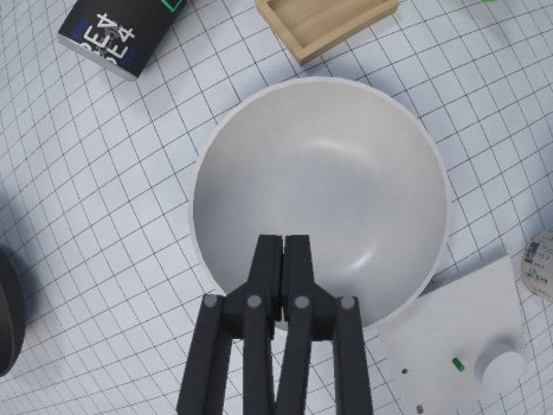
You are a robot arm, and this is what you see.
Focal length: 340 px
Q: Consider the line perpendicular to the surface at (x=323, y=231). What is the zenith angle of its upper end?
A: 0 degrees.
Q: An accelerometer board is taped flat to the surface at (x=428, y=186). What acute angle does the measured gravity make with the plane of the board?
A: 30 degrees.
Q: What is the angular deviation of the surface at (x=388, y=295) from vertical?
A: 28 degrees.
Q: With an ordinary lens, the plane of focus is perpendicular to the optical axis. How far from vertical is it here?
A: 84 degrees.
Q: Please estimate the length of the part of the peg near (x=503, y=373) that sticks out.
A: 0.6 in.
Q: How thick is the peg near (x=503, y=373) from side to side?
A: 1.4 in.
